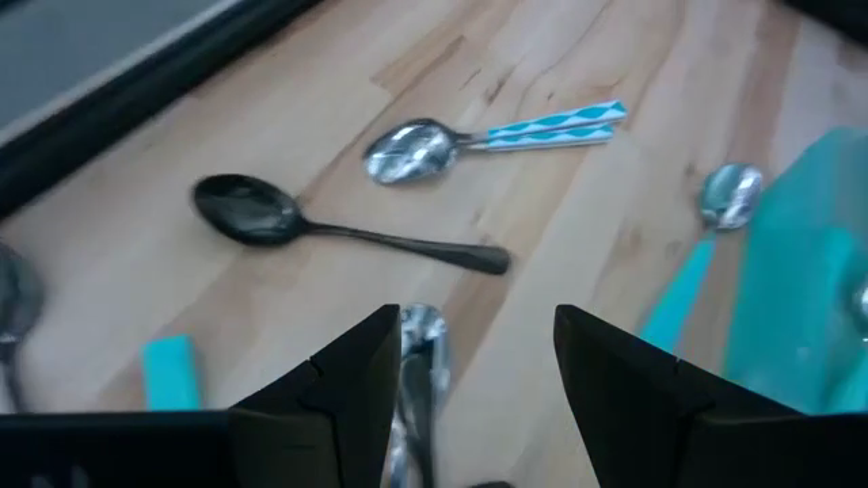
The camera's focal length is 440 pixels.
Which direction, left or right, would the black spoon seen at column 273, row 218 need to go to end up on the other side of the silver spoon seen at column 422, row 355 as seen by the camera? right
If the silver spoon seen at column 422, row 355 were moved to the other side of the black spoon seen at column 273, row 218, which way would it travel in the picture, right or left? left
